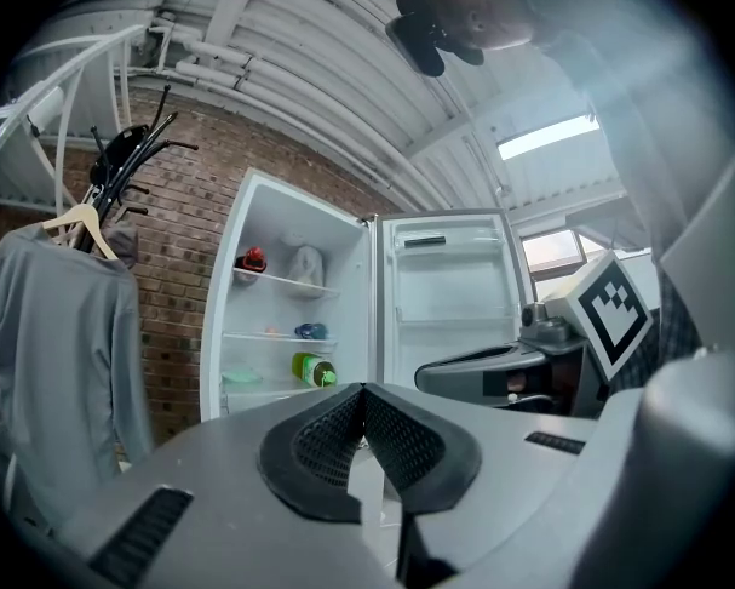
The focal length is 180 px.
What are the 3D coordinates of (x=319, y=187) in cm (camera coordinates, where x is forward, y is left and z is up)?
(127.3, 37.7, 83.9)

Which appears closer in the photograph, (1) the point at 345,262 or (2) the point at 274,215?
(2) the point at 274,215

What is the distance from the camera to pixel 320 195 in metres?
1.267

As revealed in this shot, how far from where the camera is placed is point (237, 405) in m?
0.380

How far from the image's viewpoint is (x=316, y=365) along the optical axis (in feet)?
1.979

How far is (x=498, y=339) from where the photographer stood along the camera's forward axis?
0.456 m

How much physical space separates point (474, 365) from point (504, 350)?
52 millimetres

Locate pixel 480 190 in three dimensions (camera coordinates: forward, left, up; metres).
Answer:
(2.139, -1.605, 1.463)

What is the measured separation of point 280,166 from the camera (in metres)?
1.060

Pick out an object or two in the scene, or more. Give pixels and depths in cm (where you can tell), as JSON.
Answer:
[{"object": "hanger", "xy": [86, 215]}, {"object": "white fridge", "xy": [297, 312], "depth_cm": 87.4}, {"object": "pale green plate", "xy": [242, 377], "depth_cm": 55.9}]

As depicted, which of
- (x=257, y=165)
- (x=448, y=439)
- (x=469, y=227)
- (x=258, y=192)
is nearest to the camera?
(x=448, y=439)

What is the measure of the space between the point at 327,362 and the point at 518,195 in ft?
11.042

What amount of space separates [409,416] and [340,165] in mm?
1928

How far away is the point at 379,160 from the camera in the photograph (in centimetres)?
145.5

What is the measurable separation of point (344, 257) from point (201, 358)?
60.2 cm

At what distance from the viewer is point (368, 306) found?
1.957 feet

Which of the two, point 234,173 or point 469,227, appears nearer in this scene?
point 469,227

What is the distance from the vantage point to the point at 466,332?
0.488m
